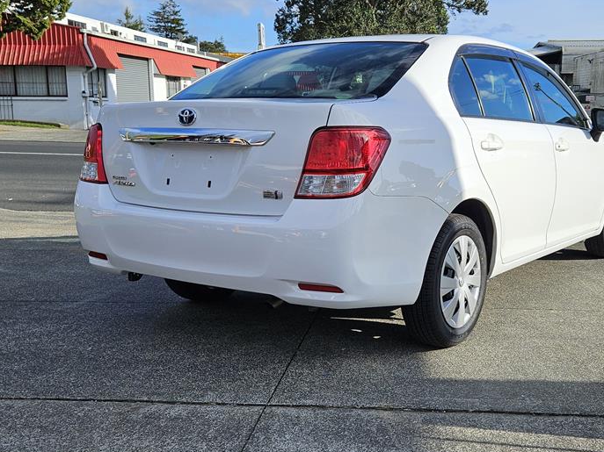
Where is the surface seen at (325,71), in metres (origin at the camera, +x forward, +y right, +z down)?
(4.12, 0.13, -0.86)

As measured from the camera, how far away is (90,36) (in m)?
32.9

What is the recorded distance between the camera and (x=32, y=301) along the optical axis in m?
5.07

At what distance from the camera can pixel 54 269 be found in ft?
19.4

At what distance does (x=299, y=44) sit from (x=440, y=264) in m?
1.92

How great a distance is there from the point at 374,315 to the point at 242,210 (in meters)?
1.40

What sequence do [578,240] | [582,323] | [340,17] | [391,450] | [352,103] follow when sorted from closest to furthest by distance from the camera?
[391,450]
[352,103]
[582,323]
[578,240]
[340,17]

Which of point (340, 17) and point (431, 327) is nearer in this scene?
point (431, 327)

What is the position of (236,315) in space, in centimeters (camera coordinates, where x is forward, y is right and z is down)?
(468, -40, 55)

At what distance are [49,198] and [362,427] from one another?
811 centimetres

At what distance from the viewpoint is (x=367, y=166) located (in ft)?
11.0

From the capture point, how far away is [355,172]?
132 inches

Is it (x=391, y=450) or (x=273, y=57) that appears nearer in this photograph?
(x=391, y=450)

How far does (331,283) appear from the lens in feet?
11.1

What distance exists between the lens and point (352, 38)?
15.7 ft

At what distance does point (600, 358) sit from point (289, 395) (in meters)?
1.64

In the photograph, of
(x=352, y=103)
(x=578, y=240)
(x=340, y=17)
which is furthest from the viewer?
(x=340, y=17)

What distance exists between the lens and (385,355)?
12.9 feet

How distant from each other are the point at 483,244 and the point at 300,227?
4.01 ft

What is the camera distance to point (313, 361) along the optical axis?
387 cm

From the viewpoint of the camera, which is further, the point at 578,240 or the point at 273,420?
the point at 578,240

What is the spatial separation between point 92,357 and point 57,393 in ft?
1.48

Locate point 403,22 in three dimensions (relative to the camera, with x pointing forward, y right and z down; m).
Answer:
(39.56, 5.44, -10.96)
